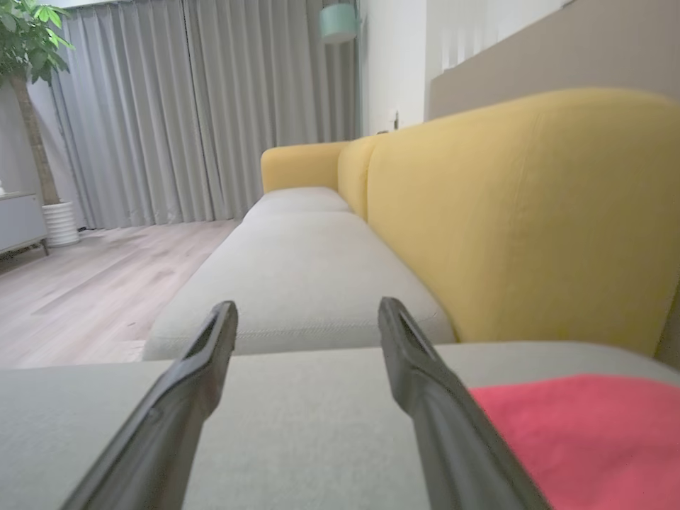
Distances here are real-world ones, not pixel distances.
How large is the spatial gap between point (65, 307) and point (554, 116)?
75.62 inches

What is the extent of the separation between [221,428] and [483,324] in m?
0.451

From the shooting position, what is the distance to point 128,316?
54.79 inches

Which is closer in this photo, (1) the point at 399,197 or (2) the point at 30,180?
(1) the point at 399,197

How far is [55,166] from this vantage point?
3014mm

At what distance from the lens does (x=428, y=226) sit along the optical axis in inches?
31.33

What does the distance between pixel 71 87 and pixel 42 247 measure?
1.575 meters

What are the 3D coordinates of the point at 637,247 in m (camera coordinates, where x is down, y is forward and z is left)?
(-0.009, 0.526, -0.418)

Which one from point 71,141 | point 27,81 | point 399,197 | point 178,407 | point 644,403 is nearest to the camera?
point 178,407

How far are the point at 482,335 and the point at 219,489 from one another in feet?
1.577

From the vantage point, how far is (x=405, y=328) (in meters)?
0.098

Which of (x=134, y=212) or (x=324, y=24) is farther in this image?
(x=134, y=212)

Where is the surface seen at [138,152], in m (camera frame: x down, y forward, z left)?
(-1.021, 3.342, 1.995)

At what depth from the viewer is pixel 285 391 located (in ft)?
1.133

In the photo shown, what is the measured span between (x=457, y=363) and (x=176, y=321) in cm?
46.3

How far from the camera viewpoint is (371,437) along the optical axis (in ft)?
0.922

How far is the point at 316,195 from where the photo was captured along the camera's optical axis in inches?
83.62

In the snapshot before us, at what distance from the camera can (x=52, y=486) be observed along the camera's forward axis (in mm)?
225

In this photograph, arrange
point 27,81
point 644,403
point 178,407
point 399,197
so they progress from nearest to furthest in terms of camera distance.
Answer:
point 178,407 < point 644,403 < point 399,197 < point 27,81

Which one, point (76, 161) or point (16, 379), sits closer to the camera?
point (16, 379)

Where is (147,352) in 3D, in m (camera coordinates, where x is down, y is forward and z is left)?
(0.167, 0.557, 0.330)

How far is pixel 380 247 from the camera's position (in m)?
0.978

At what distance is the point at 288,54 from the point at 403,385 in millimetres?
3785
